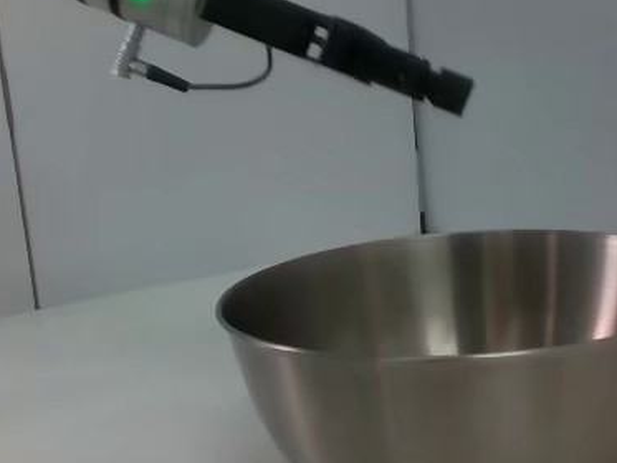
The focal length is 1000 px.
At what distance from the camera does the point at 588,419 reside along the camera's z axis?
0.373m

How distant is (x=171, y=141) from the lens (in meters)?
0.892

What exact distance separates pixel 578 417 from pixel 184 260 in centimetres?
58.5

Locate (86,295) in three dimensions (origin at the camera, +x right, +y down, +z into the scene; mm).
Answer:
(-195, 56, 880)

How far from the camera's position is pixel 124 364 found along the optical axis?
0.682 m

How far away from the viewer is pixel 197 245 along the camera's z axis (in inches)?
36.20

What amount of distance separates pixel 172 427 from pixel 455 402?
9.22 inches

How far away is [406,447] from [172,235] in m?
0.553

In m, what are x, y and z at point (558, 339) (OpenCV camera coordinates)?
(0.125, 0.054, 0.507)

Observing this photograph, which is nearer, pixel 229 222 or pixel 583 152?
pixel 583 152

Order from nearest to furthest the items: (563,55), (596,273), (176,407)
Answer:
(596,273), (176,407), (563,55)

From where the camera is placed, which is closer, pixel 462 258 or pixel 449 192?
pixel 462 258

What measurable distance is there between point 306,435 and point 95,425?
20.8 cm

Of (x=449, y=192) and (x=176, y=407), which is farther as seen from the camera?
(x=449, y=192)

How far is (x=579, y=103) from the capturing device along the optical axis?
2.647ft

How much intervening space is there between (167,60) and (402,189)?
0.278 metres

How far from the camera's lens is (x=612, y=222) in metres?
0.805

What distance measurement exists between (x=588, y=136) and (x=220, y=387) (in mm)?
379

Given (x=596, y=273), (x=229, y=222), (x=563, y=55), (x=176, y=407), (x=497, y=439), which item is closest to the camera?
(x=497, y=439)

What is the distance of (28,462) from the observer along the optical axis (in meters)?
0.528

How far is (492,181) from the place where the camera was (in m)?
0.924

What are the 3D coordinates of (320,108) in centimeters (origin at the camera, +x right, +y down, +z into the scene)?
(1.1, -11.8, 95.3)

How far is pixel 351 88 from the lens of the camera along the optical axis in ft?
3.163
